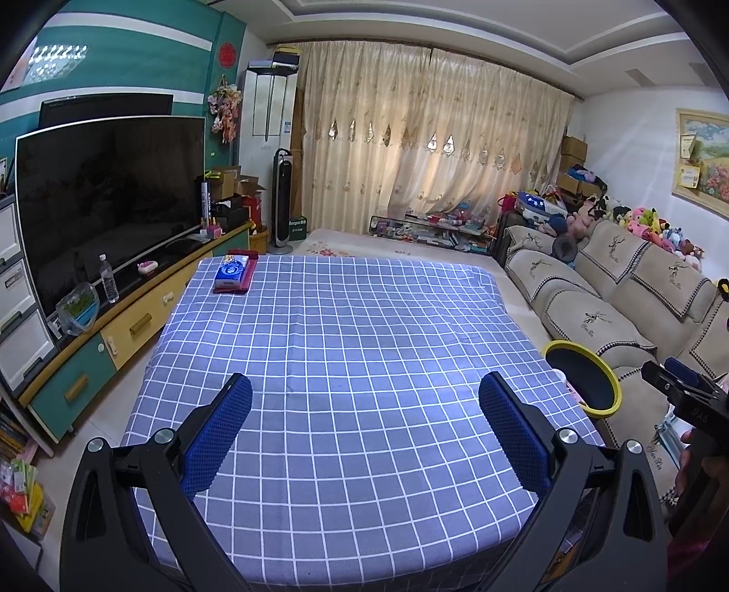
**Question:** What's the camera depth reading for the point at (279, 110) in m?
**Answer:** The camera is 2.08 m from the point at (279, 110).

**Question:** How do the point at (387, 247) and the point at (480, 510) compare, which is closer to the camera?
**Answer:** the point at (480, 510)

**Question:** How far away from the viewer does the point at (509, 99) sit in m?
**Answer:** It's roughly 2.06 m from the lens.

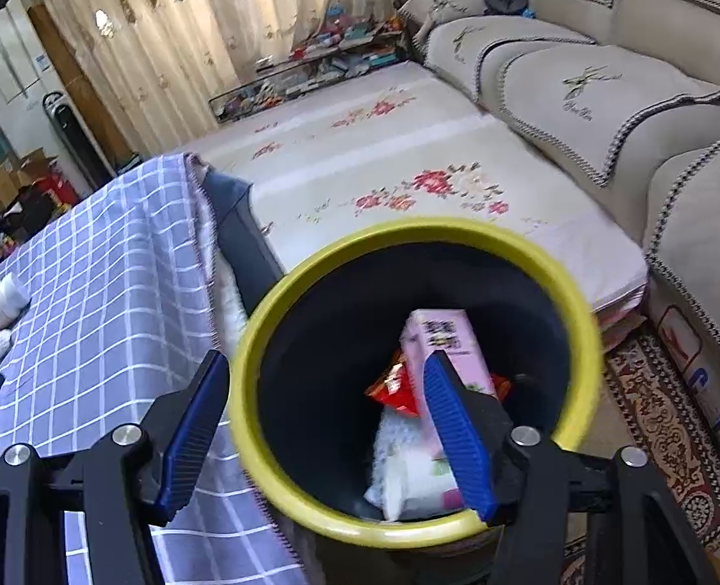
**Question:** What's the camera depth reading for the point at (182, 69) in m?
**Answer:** The camera is 2.17 m from the point at (182, 69).

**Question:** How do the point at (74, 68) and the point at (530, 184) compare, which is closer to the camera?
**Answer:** the point at (530, 184)

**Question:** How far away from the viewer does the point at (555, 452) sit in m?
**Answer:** It's roughly 0.07 m from the lens.

